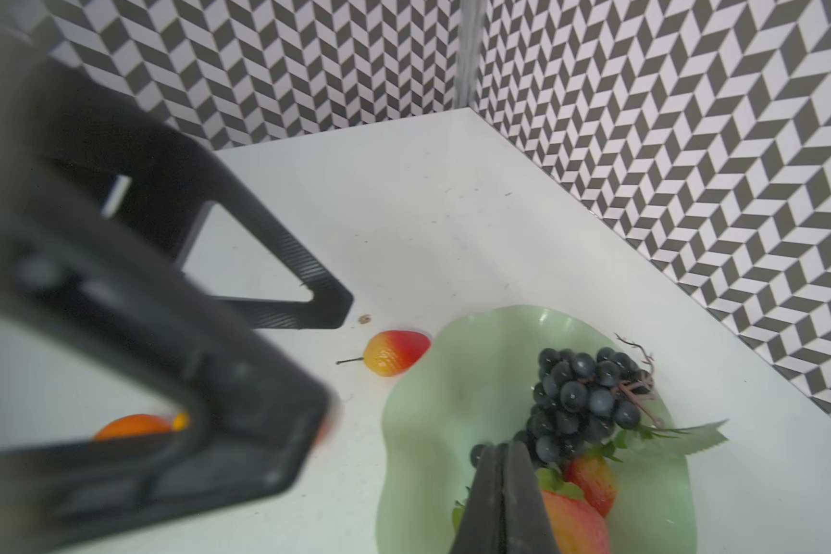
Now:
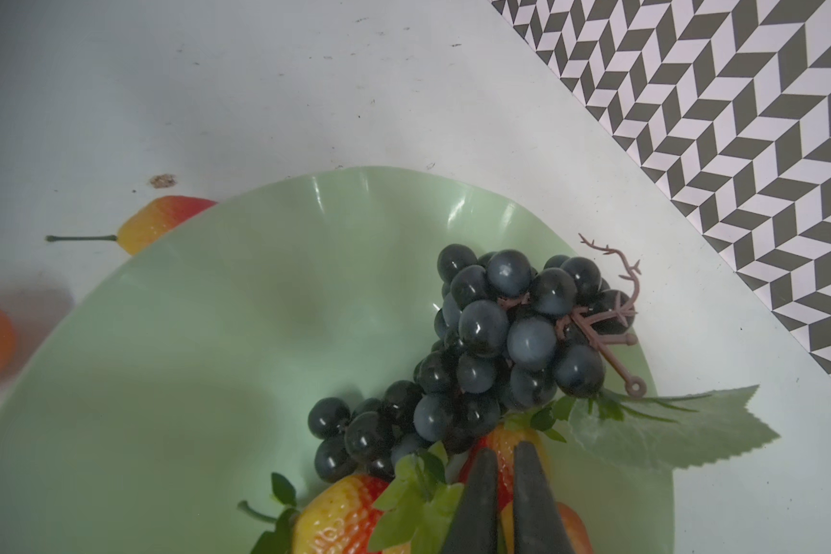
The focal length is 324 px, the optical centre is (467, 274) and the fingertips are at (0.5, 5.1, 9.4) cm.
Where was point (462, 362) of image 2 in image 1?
[558, 416]
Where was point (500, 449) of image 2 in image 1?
[584, 469]
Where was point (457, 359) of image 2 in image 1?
[555, 414]
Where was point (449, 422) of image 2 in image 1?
[558, 450]
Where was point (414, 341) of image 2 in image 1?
[520, 404]
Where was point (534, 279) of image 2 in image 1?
[596, 367]
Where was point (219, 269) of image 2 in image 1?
[423, 374]
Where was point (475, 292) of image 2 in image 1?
[566, 376]
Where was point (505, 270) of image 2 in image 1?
[581, 364]
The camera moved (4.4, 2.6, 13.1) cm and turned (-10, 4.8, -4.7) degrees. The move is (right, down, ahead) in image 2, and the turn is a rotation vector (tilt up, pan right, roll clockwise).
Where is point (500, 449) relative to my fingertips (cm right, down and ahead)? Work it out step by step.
Match in image 1: (584, 469)
Lens distortion: small, but non-square pixels can throw off triangulation
Depth by eye ≈ 13.6 cm
Right of the camera ≈ 1.4 cm
Down from the camera ≈ 6.9 cm
From the fingertips = (right, down, depth) - fingertips = (1.4, 6.9, 13.6) - (0.5, 5.1, 9.4) = (0.9, 1.8, 4.2) cm
Between the fingers? no
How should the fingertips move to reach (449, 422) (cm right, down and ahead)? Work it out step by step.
Match in image 1: (558, 450)
Lens distortion: small
With the camera's turn undone = (558, 450) rotated by (10, -4.8, 4.7) degrees = (513, 385)
Parallax in x = 513 - 449 = 64 px
Pixels from centre = 513 - 467 = 46 px
Depth = (focal length × move right - pixels from centre × move ahead) / parallax = (324 × 4.4 - 46 × 13.1) / 64 = (1425.6 - 602.6) / 64 = 823 / 64 = 12.9 cm
Right of the camera ≈ -0.7 cm
Down from the camera ≈ 5.5 cm
From the fingertips = (right, down, depth) - fingertips = (-0.7, 5.5, 12.9) - (0.5, 5.1, 9.4) = (-1.2, 0.4, 3.5) cm
Between the fingers? no
